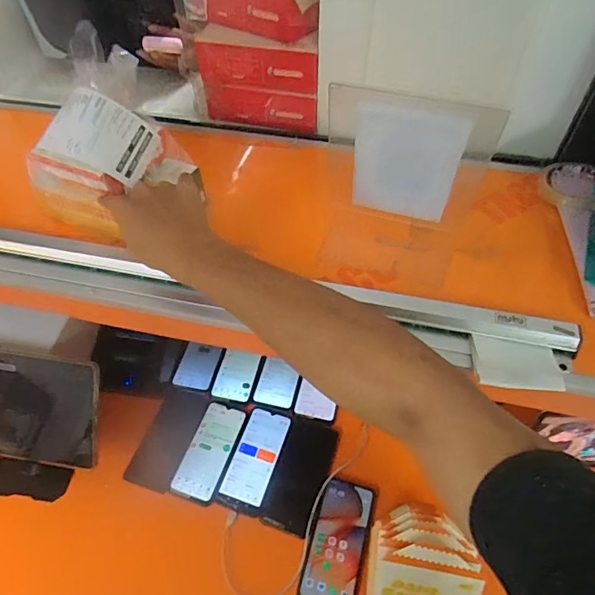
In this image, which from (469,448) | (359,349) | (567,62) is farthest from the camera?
(567,62)

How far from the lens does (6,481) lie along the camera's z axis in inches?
28.09

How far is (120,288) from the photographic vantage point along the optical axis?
0.517 metres

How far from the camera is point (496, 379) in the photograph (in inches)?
16.84

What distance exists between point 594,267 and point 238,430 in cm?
57.0

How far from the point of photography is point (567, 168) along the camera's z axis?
2.045 ft

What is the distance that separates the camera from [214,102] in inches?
27.44

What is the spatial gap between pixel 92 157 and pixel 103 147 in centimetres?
1.7

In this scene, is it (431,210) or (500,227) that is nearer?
(431,210)

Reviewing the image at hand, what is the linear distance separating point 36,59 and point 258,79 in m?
0.478

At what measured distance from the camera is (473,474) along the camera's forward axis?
0.888ft

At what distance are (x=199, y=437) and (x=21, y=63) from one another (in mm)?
738

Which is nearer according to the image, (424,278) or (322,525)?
(424,278)

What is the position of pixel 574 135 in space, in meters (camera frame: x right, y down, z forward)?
(0.385, -0.226, 0.619)

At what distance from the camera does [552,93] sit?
613 millimetres

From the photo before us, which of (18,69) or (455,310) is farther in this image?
(18,69)

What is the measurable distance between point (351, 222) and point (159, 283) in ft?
0.817

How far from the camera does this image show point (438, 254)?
1.754ft

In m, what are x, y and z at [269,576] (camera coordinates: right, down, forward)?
(-0.039, 0.395, 0.628)

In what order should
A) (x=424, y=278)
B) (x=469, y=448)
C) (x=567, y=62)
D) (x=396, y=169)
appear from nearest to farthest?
1. (x=469, y=448)
2. (x=396, y=169)
3. (x=424, y=278)
4. (x=567, y=62)

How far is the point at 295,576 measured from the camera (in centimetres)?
62.8

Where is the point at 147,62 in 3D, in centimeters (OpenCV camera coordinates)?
(-25.8, -40.4, 76.4)

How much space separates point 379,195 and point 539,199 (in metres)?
0.273
